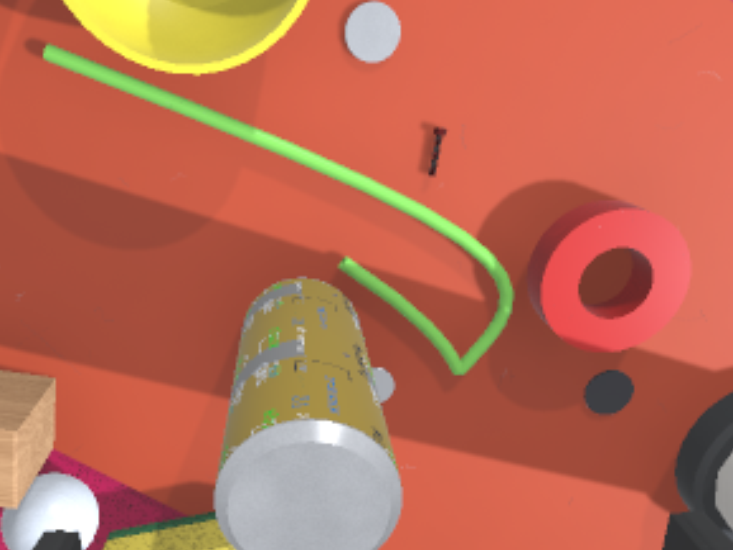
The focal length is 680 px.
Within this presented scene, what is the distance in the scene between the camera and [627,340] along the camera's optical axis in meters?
0.305

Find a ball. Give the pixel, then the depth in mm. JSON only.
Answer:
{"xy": [49, 510], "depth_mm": 283}

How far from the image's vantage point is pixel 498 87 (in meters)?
0.286

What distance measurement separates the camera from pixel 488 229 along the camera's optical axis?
30.3 centimetres

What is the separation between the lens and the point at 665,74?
0.957 feet

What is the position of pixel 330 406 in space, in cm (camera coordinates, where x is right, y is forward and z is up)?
(-1.0, 18.6, -3.7)

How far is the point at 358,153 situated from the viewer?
0.942 feet

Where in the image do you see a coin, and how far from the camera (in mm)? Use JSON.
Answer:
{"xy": [384, 383], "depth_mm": 318}

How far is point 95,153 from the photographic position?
27.5cm

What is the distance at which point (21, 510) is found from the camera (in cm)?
28.1

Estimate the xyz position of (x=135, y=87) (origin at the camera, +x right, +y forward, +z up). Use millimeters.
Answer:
(-90, 264, 72)

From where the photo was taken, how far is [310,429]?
0.175m

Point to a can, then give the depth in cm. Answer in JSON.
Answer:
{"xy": [305, 439], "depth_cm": 17.4}

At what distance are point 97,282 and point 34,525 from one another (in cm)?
11.1
